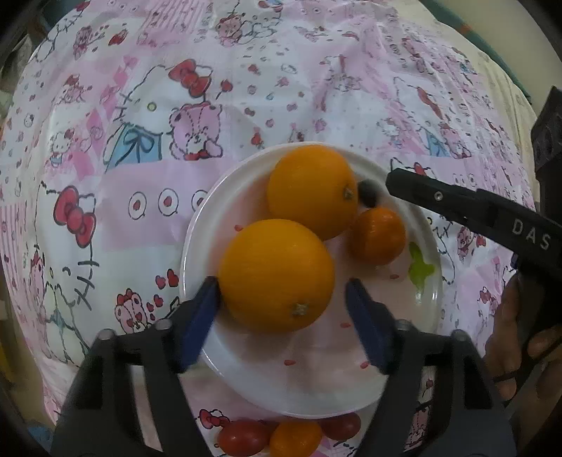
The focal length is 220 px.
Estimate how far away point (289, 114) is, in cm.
16.0
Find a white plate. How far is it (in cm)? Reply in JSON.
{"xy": [330, 378], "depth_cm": 12.2}
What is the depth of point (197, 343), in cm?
7.6
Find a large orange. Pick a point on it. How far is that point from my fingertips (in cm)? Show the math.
Where the fingertips would meet: pixel (281, 282), depth ~ 13.1 cm
Large orange: pixel (311, 186), depth ~ 11.5 cm
Forward = object depth - fingertip depth = 11.5 - 13.1 = -1.6 cm
Right of the fingertips ~ 1.6 cm
Down from the fingertips ~ -5.6 cm
Total distance = sqrt(forward**2 + right**2 + down**2) = sqrt((-1.6)**2 + 1.6**2 + (-5.6)**2) = 6.0 cm
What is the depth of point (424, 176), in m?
0.11
